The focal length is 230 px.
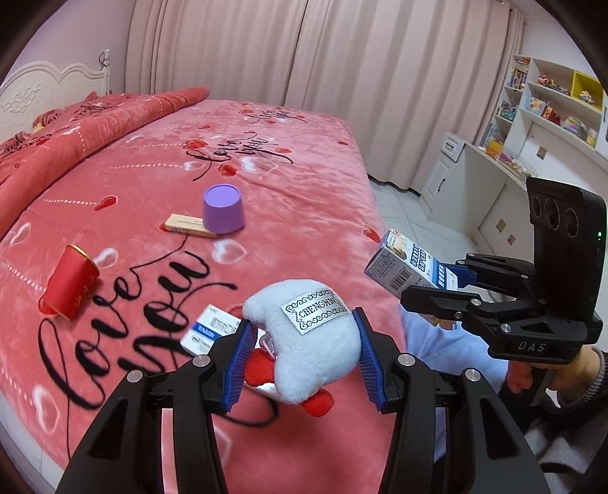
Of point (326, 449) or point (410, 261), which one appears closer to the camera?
point (410, 261)

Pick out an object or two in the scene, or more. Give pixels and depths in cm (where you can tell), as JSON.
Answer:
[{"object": "plush toy", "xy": [315, 338], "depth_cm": 8.8}, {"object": "purple cup", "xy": [223, 209], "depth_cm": 29.7}, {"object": "red canister", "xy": [70, 283]}, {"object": "flat tan box", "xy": [186, 225], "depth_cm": 31.9}]

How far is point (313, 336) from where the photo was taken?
8.9cm

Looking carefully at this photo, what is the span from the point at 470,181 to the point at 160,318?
1.94 meters

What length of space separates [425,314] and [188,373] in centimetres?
13.2

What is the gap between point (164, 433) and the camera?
0.14 metres

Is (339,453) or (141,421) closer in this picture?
(141,421)

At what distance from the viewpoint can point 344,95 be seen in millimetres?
1413

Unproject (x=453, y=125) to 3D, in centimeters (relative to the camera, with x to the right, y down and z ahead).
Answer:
(127.2, -114.2, 140.4)

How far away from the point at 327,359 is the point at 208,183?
457 mm

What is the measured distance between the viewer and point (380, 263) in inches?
5.54

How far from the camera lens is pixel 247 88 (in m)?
1.40

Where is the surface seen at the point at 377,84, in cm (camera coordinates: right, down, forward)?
(56.7, -132.9, 131.9)

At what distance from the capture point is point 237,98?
1.46 meters

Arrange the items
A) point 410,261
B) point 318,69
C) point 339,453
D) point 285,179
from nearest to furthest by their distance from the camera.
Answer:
point 410,261 → point 339,453 → point 285,179 → point 318,69

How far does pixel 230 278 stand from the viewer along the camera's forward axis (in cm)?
28.5

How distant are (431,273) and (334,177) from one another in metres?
0.47

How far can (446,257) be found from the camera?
1370 mm
